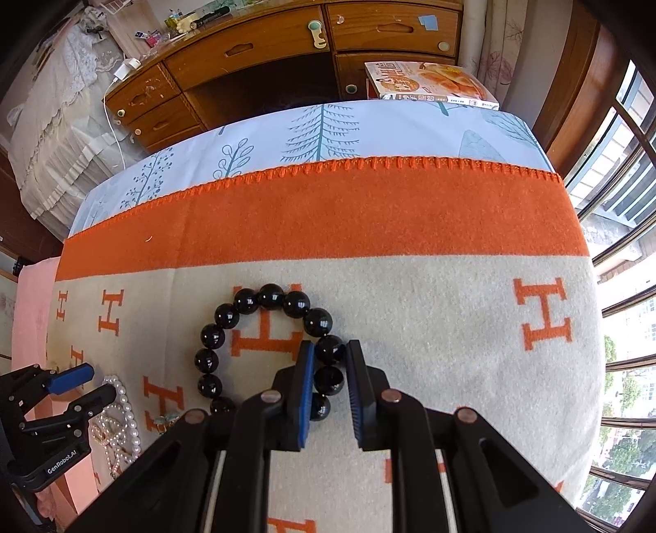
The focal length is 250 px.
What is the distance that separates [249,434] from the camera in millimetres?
60

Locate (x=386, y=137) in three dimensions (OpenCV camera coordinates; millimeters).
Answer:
(46, -114, 170)

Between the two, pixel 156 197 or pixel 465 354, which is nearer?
pixel 465 354

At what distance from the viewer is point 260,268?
0.499 feet

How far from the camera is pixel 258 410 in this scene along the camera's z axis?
0.232 feet

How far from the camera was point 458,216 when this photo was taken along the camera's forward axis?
14.1 cm

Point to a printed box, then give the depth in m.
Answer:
(431,84), 0.329 m

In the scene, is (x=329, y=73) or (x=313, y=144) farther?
(x=329, y=73)

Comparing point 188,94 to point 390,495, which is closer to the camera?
point 390,495

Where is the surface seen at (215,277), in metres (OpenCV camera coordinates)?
(-0.076, -0.004, 0.157)

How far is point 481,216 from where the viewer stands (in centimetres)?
13.8

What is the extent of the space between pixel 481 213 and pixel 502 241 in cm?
2.3

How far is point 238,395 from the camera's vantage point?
0.131m

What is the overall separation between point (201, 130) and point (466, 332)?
1002 mm

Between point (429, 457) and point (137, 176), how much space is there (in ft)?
1.217

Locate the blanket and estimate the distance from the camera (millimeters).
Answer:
(410, 328), 127 millimeters

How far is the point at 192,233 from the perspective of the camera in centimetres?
17.3

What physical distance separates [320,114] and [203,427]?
24.2cm

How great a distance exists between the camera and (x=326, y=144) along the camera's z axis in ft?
0.582
